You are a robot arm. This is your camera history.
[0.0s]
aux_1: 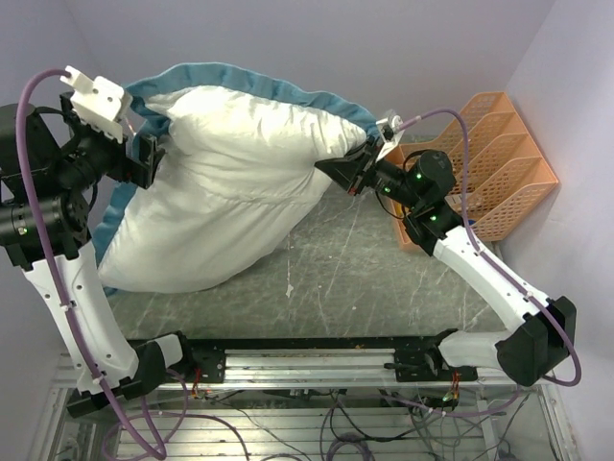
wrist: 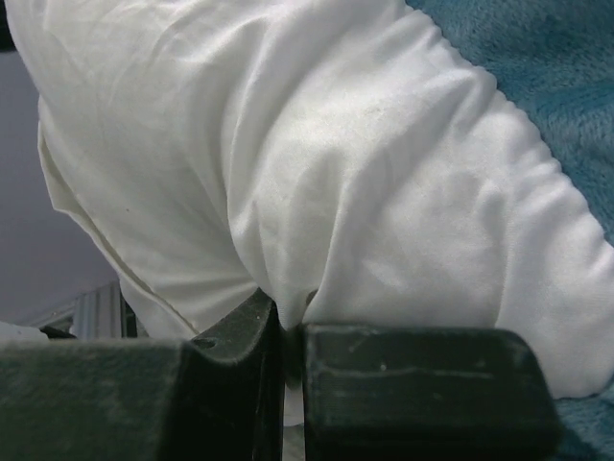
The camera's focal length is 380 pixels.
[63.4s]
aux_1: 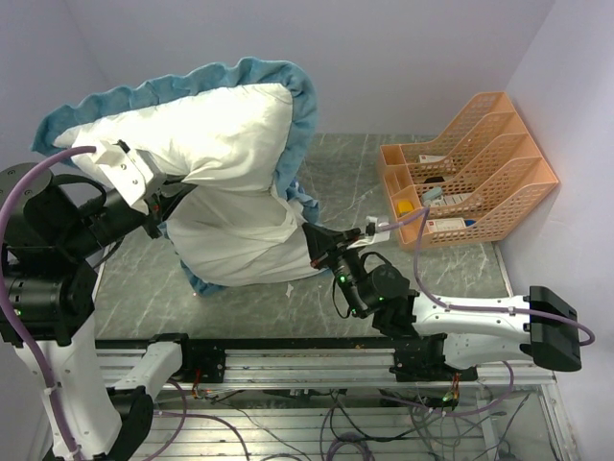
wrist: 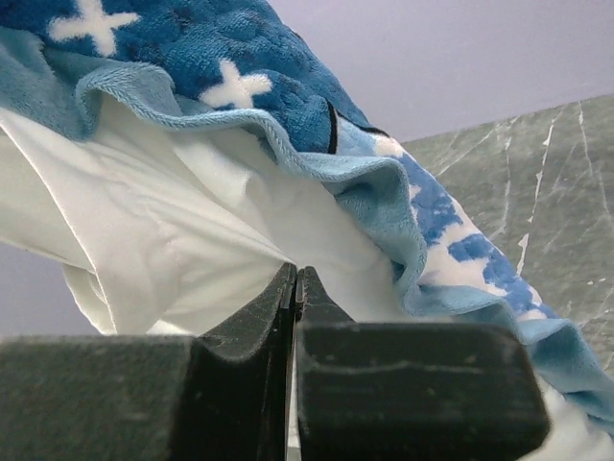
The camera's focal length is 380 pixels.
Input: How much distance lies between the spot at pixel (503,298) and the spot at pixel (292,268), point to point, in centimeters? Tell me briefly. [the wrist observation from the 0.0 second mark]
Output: Estimated: 5.0cm.
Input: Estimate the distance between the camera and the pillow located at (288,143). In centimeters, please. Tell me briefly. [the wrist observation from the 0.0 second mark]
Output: It's roughly 10.1cm from the lens.
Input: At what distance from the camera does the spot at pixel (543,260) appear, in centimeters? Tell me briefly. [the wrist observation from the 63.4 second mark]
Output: Maybe 42.9cm.
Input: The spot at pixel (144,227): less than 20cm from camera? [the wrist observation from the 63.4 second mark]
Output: Yes.
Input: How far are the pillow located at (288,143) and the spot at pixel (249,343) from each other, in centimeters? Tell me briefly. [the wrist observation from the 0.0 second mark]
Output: Straight line: 5.3cm.
